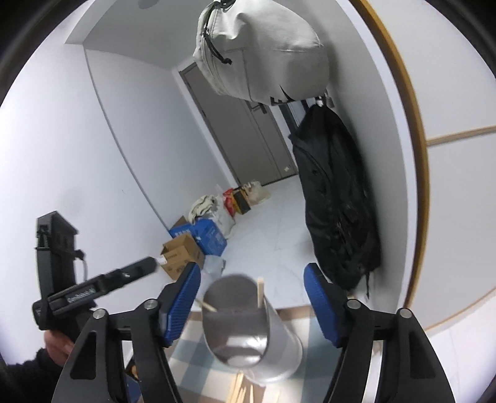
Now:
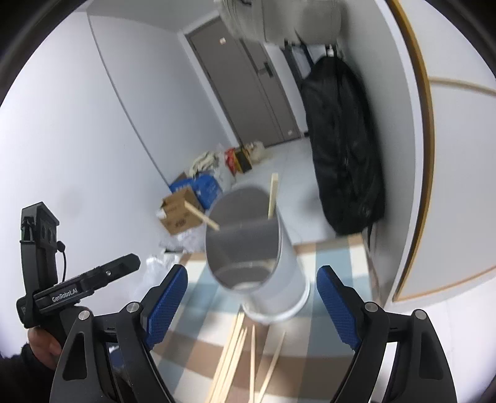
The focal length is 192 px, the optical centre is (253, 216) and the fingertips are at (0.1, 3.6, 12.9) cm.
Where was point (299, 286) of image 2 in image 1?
[292, 355]
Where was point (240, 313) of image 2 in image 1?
[239, 375]
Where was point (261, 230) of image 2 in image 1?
[252, 317]
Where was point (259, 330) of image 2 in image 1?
[256, 390]
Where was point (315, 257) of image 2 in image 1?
[309, 321]
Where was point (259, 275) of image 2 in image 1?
[252, 352]
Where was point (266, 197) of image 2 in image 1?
[254, 286]
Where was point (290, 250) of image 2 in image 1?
[281, 324]
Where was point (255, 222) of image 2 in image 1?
[246, 310]
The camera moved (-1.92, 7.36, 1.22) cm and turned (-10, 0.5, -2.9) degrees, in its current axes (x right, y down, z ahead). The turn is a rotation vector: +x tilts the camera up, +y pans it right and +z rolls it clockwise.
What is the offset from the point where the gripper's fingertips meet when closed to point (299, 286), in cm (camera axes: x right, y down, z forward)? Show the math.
Match in image 1: (292, 355)
Lens distortion: too large to triangulate
Depth by eye ≈ 25.5 cm
Right of the camera ≈ 6.7 cm
Down from the camera ≈ 10.1 cm
From the fingertips = (right, down, depth) − fingertips = (6.7, 10.1, 25.5) − (0.1, 3.6, 12.9) = (6.6, 6.5, 12.6) cm
Between the fingers? no
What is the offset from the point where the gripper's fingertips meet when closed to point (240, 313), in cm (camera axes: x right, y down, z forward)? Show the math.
Match in image 1: (239, 375)
Lens distortion: too large to triangulate
Depth by eye ≈ 29.6 cm
Right of the camera ≈ -2.2 cm
Down from the camera ≈ 16.6 cm
From the fingertips = (right, down, depth) − fingertips = (-2.2, 16.6, 29.6) − (0.1, 3.6, 12.9) = (-2.3, 13.0, 16.7) cm
Between the fingers? no
